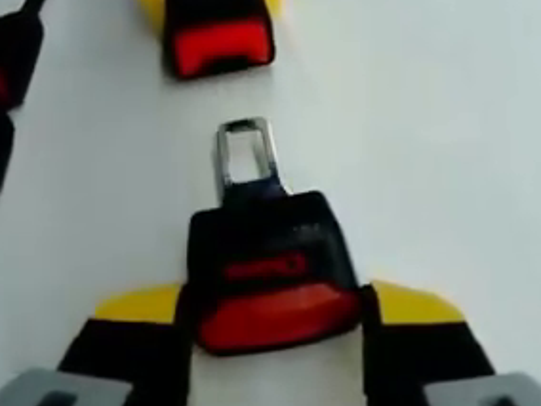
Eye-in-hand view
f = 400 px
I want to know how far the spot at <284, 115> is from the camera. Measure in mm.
177 mm
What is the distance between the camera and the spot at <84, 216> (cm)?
15.4 cm
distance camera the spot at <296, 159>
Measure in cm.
16.6 cm
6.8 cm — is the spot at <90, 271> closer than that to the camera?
no
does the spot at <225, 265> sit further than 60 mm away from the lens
yes
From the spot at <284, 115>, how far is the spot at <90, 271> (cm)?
10.6 cm
